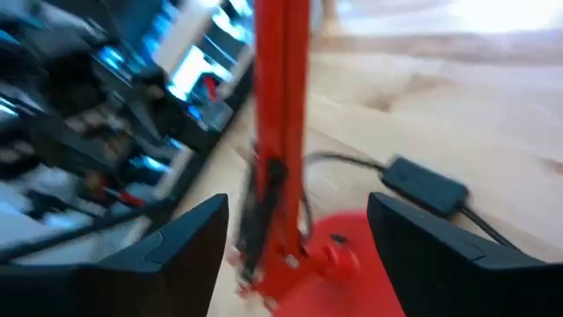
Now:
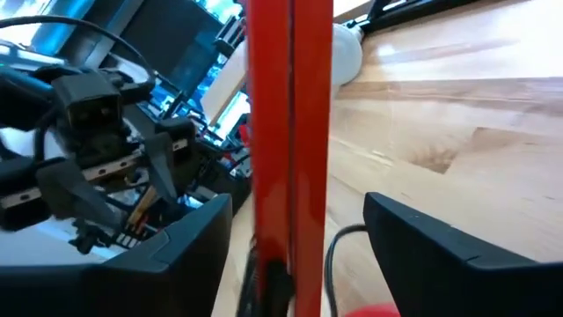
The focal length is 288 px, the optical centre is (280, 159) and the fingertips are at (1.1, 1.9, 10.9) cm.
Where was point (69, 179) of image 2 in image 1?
[56, 129]
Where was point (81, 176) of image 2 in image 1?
[65, 126]
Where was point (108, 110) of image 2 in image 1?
[80, 63]
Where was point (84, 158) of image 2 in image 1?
[64, 108]
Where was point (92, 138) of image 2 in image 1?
[70, 91]
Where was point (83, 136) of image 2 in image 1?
[61, 88]
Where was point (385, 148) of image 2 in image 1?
[341, 94]
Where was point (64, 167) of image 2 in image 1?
[51, 116]
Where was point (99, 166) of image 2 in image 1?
[78, 117]
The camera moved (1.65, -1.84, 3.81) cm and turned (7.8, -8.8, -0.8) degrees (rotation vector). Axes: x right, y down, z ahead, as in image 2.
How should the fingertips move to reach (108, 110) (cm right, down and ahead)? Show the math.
Same point in image 1: (80, 63)
Lens distortion: small
Corrected for the turn = (80, 63) rotated by (-7.8, 8.8, 0.8) degrees = (146, 109)
Disparity in x = 146 - 108 = 38 px
Pixels from centre = 146 - 280 = -134 px
Depth = (focal length * move right - pixels from centre * move ahead) / disparity = (288 * 1.65 - (-134) * 3.81) / 38 = (475.2 - (-510.54)) / 38 = 985.74 / 38 = 25.9 cm
Right of the camera = (x - centre x) * depth / focal length = (108 - 280) * 25.9 / 288 = -15.5 cm
Down from the camera = (y - centre y) * depth / focal length = (110 - 159) * 25.9 / 288 = -4.4 cm
From the fingertips = (right, down, depth) - fingertips = (-15.5, -4.4, 25.9) - (1.1, 1.9, 10.9) = (-16.6, -6.3, 15.0) cm
Between the fingers? no
